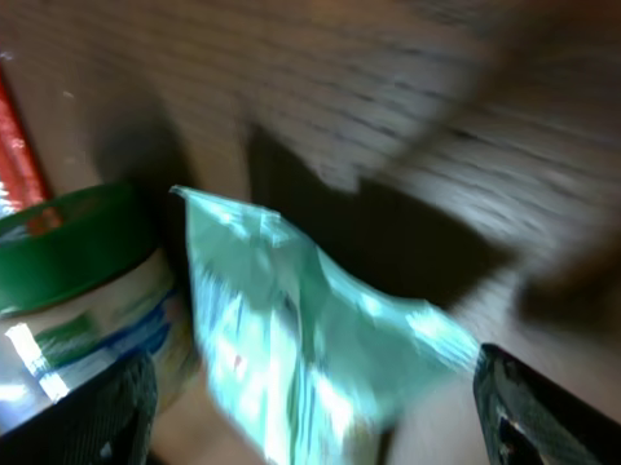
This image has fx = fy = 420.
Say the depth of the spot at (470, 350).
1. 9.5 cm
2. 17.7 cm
1
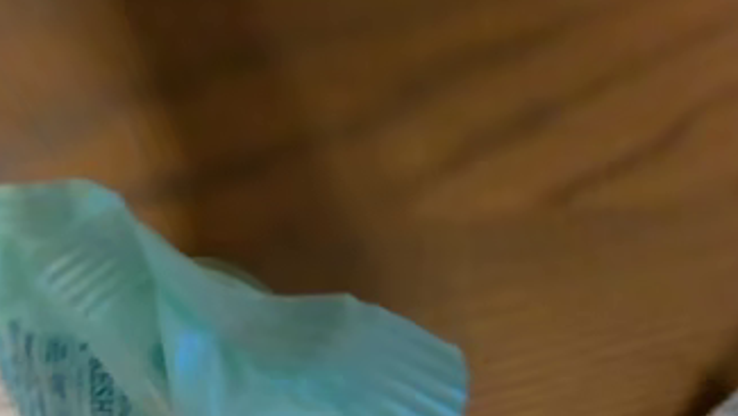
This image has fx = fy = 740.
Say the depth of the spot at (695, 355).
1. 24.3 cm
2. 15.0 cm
1
